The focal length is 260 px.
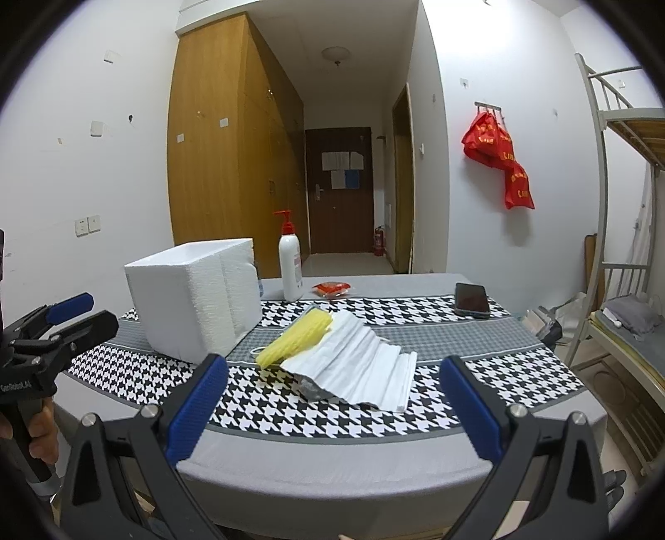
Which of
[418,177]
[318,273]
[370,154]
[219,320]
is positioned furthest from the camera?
[370,154]

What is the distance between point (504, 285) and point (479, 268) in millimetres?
253

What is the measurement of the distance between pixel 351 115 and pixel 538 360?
13.571 ft

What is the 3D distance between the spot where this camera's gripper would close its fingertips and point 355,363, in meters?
0.196

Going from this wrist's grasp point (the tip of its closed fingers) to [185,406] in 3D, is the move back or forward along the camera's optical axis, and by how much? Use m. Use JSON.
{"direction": "back", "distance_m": 0.061}

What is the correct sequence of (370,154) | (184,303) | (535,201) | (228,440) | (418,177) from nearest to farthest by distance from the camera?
(228,440) < (184,303) < (535,201) < (418,177) < (370,154)

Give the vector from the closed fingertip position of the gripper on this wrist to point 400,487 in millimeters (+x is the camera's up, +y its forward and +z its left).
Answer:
(-143, 34, -58)

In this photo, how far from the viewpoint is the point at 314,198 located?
12.719 ft

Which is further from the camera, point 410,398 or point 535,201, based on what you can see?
point 535,201

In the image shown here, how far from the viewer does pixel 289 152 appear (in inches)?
104.79

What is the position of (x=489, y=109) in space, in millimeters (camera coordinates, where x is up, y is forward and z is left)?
(1062, 1063, -957)

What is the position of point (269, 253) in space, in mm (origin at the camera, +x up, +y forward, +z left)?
(251, 2129, 543)

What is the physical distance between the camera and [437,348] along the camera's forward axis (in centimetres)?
36.6

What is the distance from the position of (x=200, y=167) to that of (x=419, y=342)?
168.1 centimetres

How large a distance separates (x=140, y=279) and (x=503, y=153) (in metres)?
1.628

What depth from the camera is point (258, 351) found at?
0.384 m

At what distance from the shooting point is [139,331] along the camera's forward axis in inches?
17.01

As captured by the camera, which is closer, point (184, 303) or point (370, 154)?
point (184, 303)

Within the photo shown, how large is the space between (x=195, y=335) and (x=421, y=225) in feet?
6.302

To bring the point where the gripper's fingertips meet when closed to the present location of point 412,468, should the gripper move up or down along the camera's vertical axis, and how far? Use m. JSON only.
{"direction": "down", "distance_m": 0.136}

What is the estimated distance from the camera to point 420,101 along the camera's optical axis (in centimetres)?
150.3

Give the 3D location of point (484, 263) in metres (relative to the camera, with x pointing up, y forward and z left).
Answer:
(0.119, 1.398, -0.955)

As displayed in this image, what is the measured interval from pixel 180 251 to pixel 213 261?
176mm

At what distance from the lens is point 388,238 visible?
11.533 ft

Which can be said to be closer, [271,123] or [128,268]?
[128,268]

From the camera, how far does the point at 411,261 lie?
2.279m

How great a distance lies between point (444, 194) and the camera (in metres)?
1.370
